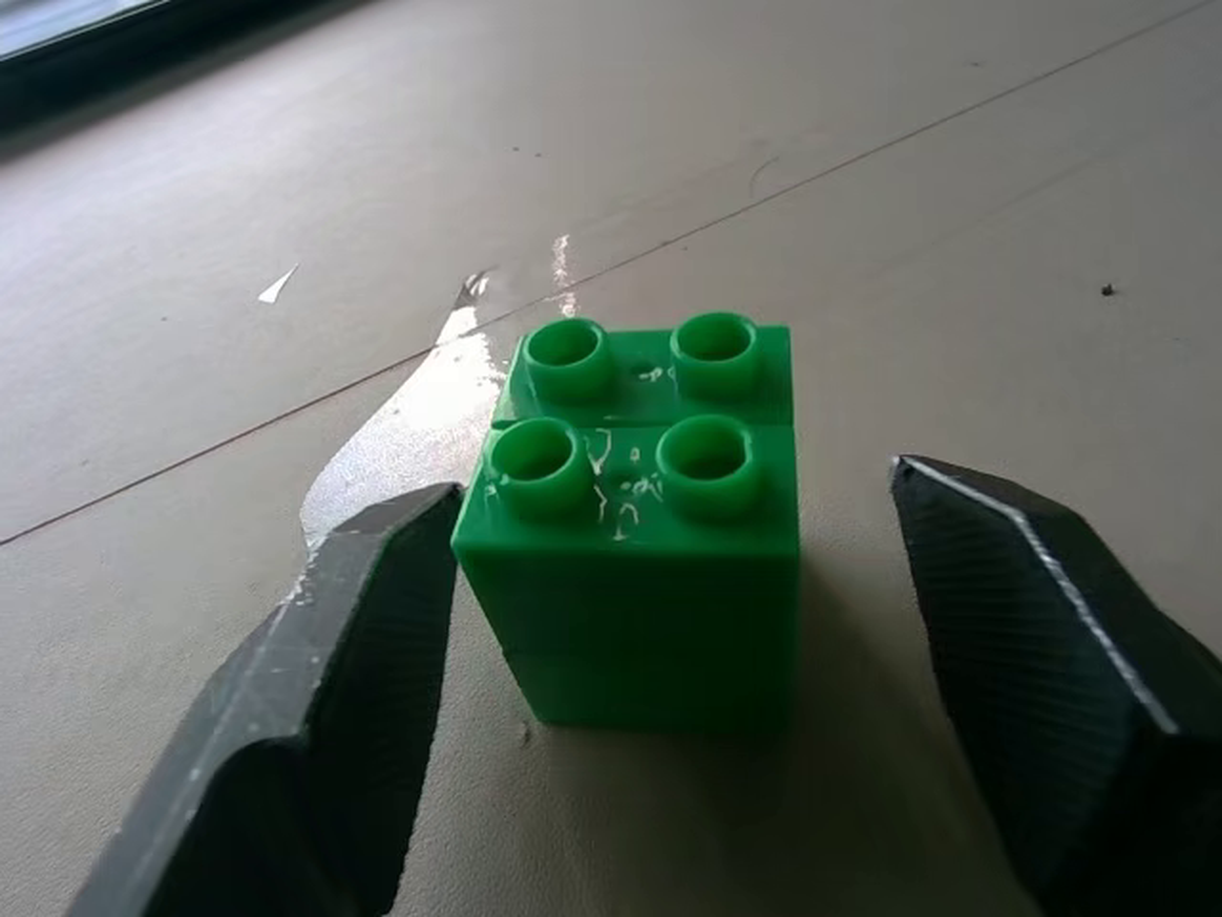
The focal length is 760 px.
Input: Camera distance of the green cube near (638, 543)?
Output: 7.4 centimetres
Input: What is the length of the green cube near (638, 543) at its widest or tallest, whichever is longer?
Output: 5.0 centimetres
Input: Quick check: width of the green cube near (638, 543)?
Output: 3.4 centimetres
